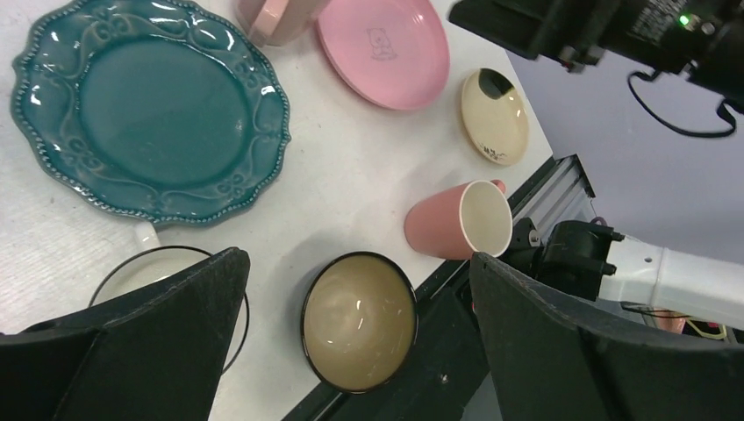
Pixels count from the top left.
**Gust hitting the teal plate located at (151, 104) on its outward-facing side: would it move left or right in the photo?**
right

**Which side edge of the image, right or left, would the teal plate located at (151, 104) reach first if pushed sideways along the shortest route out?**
left

